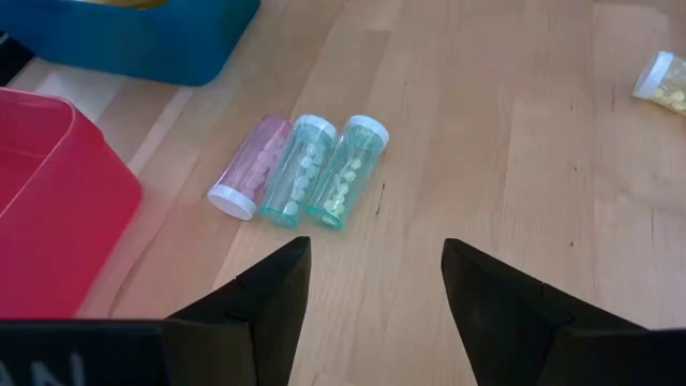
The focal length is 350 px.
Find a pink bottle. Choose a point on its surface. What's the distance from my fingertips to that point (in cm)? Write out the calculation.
Where the fingertips would meet: at (378, 257), depth ~ 11.0 cm
Pink bottle: at (249, 169), depth ~ 19.6 cm
Ahead = object depth - fingertip depth = 19.6 - 11.0 = 8.6 cm
Right of the fingertips ~ -6.5 cm
Down from the fingertips ~ -3.4 cm
Distance = sqrt(ahead**2 + right**2 + down**2) = sqrt(8.6**2 + (-6.5)**2 + (-3.4)**2) = 11.3 cm
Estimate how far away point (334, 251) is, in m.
0.193
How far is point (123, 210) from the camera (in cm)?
20.5
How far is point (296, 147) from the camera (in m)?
0.202
